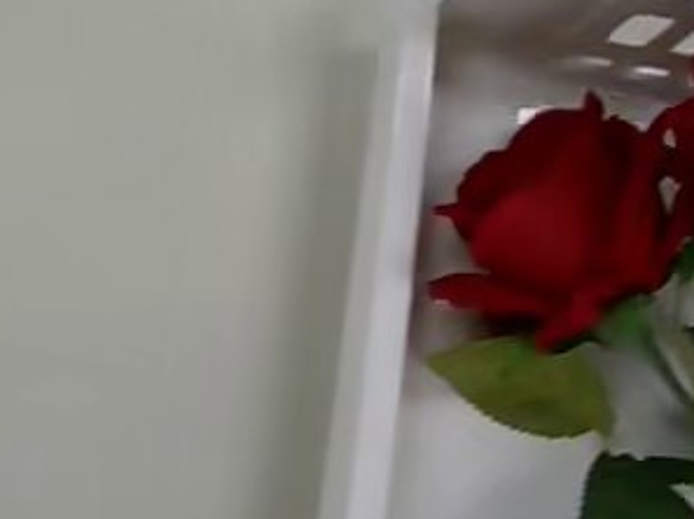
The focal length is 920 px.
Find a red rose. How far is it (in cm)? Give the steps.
Location: (561, 220)
Edges: (437, 299), (663, 162)
Apparent size = sqrt((663 - 437)^2 + (299 - 162)^2) = 264 px
True size: about 8.2 cm
Distance = focal length * true size / apparent size = 920 * 8.2 / 264 = 28.6 cm
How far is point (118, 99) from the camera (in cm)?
34.5
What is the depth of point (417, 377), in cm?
32.9
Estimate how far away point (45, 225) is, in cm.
33.5
